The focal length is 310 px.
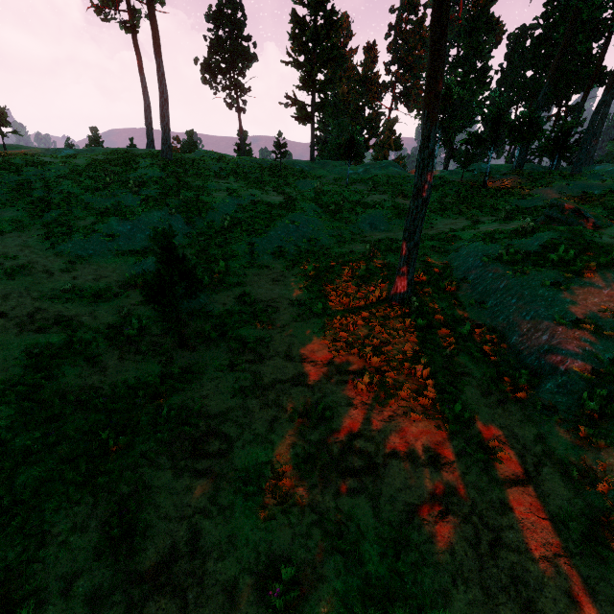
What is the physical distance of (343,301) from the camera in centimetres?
1186

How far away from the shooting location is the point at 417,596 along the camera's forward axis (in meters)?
4.45

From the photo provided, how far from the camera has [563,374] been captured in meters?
7.71

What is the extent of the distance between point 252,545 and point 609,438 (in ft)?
23.9

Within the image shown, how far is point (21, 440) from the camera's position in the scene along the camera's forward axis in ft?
20.7

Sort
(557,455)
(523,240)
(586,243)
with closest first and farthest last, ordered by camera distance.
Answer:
(557,455), (586,243), (523,240)

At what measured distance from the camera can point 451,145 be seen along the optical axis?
5747cm

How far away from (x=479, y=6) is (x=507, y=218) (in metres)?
55.4

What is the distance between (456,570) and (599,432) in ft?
14.7

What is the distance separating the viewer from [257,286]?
13.7m

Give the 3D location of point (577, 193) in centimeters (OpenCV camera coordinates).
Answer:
(1920, -808, 2183)

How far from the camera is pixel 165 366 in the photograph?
28.3ft

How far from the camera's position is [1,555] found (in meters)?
4.53

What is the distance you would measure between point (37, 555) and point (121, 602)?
1.49 m

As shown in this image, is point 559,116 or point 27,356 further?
point 559,116

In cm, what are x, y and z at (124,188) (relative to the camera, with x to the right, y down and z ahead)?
(-1224, -794, 2056)

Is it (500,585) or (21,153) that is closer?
(500,585)

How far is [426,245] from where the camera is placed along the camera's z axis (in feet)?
53.9

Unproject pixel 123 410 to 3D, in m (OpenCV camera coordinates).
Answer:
(-4.23, 2.38, 7.07)

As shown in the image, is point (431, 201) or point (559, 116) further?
point (559, 116)

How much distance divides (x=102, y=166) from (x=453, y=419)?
3012 centimetres

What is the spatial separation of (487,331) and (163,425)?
9.81 m

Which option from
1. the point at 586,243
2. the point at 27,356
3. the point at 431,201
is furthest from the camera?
the point at 431,201
